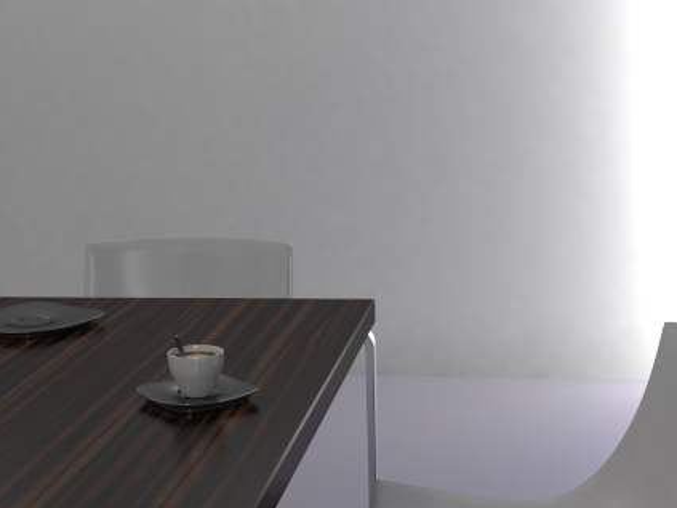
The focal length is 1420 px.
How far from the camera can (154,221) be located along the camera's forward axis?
17.4 feet

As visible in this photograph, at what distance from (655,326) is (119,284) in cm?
238

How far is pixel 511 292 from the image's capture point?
5.16 metres

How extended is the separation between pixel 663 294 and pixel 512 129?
0.78 meters

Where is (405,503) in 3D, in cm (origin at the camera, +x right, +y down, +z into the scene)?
(11, 42, 242)

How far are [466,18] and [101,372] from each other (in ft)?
10.1

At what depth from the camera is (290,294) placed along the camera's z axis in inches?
131

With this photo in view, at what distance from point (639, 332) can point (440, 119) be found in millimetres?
1028

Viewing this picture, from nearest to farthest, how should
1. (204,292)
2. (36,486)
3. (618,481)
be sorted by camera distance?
(36,486)
(618,481)
(204,292)

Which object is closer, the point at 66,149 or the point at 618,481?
the point at 618,481

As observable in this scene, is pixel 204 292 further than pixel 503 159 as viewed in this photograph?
No

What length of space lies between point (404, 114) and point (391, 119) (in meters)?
0.05

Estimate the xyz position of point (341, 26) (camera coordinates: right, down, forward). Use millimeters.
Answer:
(9, -807, 5077)

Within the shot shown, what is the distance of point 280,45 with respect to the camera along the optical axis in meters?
5.12

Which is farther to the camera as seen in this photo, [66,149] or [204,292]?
[66,149]

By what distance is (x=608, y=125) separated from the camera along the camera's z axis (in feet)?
16.4

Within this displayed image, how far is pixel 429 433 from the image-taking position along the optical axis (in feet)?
14.9

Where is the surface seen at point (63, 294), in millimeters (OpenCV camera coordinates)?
(-1059, 154, 5395)

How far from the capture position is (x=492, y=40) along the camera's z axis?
5.02 m

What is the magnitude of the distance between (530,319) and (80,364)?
3106 mm

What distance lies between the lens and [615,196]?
505 centimetres

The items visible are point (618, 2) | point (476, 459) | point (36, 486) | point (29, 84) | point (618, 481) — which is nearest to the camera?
point (36, 486)

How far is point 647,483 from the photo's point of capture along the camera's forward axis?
2.33 metres
